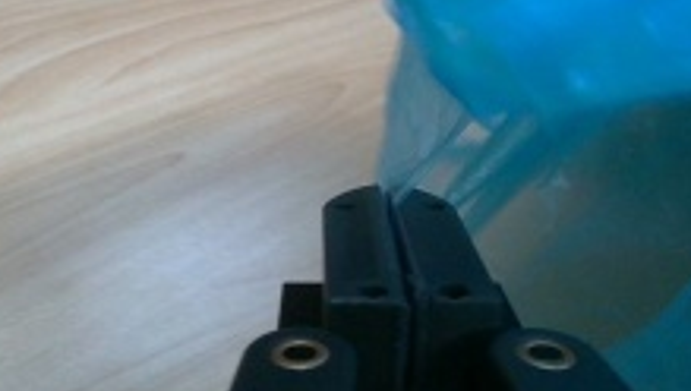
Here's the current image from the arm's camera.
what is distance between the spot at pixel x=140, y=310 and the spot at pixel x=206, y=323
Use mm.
about 24 millimetres
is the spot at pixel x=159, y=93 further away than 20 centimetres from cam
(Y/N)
Y
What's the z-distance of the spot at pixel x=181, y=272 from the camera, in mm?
about 256 millimetres
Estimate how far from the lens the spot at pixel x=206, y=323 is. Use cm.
about 24.8 centimetres
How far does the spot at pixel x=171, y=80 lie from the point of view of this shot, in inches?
about 12.2 inches
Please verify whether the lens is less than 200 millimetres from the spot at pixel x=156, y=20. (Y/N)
N
